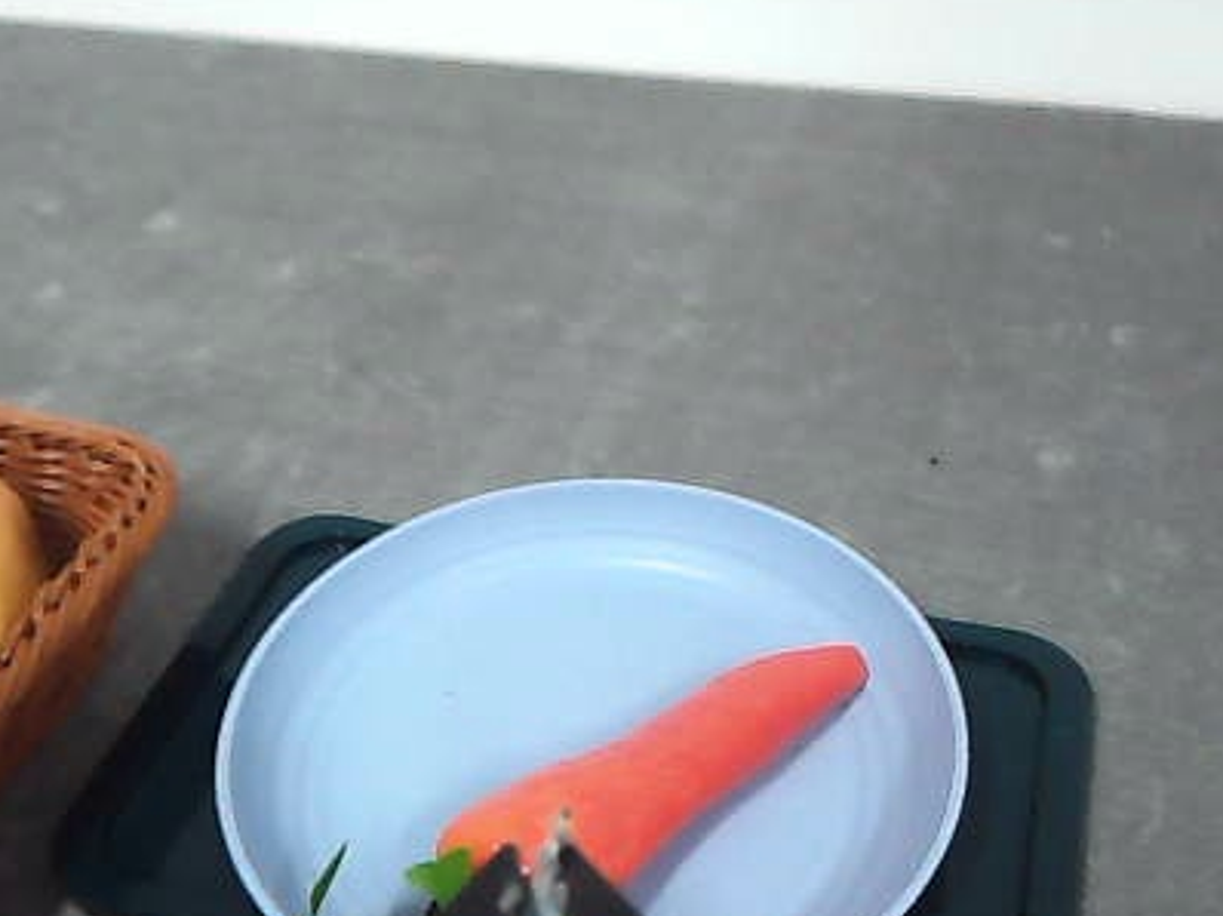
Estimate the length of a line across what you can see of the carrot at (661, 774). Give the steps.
Actual size ≈ 2.8 cm
Edge pixels: (637, 728), (688, 826)
Apparent size = √((688 − 637)² + (826 − 728)²) = 110 px
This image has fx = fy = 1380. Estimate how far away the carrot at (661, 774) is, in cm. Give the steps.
Distance = focal length × actual size ÷ apparent size = 1380 × 2.8 ÷ 110 = 35.1 cm
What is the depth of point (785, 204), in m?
0.616
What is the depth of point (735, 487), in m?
0.480
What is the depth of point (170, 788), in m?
0.392
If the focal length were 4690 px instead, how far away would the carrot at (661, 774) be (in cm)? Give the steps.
Distance = focal length × actual size ÷ apparent size = 4690 × 2.8 ÷ 110 = 119.4 cm
